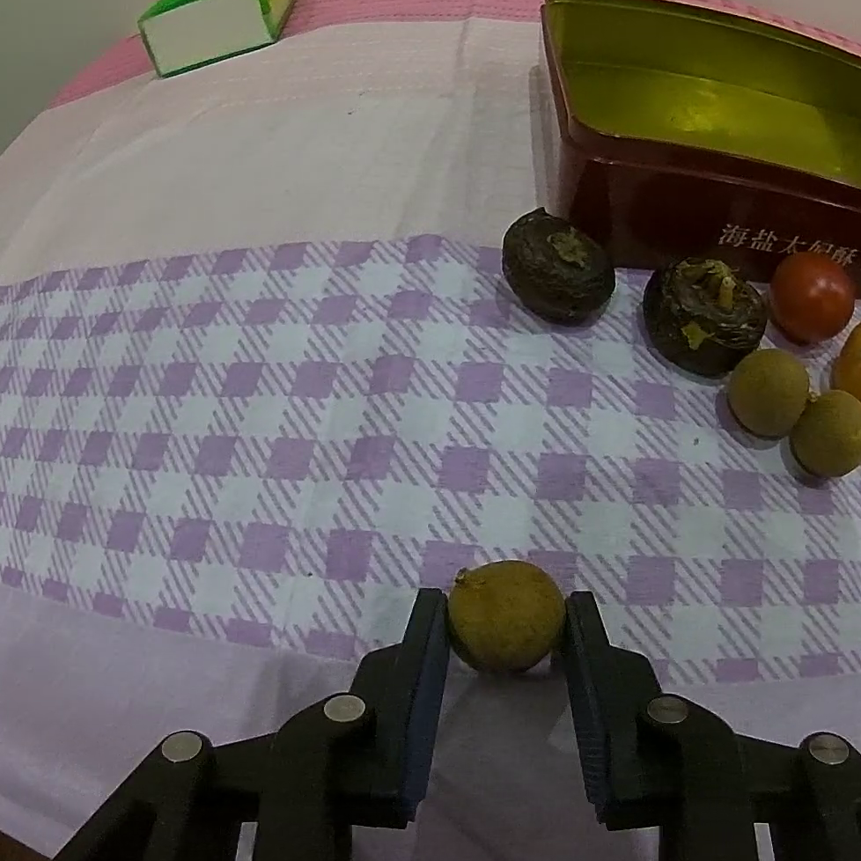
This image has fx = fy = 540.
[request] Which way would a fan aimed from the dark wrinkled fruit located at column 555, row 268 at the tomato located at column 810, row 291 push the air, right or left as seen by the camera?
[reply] Right
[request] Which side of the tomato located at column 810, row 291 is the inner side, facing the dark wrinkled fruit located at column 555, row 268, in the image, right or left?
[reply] Left
